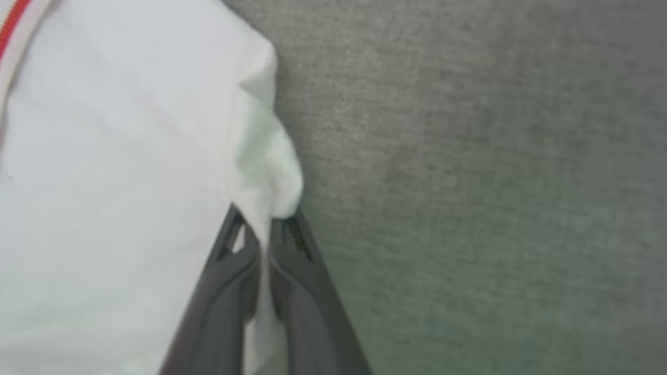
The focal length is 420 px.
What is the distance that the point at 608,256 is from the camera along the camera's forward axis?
10.2cm

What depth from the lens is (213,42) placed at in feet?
0.33

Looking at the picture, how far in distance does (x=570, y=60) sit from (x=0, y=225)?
0.16 m

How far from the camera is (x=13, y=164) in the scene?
0.11 metres

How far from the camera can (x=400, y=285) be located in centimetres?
10.3

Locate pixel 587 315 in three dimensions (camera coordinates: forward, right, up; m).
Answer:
(0.103, 0.057, -0.029)

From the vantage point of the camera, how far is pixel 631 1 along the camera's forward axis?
9.8 cm

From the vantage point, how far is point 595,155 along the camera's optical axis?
0.10m

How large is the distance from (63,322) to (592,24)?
158 millimetres

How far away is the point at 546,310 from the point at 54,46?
0.489ft

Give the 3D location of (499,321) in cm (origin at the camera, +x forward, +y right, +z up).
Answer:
(10.4, 3.8, -3.1)

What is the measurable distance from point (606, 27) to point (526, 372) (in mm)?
80

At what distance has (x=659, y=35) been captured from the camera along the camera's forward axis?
99 millimetres

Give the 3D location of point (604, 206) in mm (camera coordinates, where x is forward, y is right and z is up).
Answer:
(101, 59, -4)

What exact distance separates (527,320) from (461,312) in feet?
0.05

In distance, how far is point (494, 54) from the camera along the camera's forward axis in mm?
99

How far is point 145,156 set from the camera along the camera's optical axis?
10.8 centimetres

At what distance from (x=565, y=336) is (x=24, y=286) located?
0.15 m
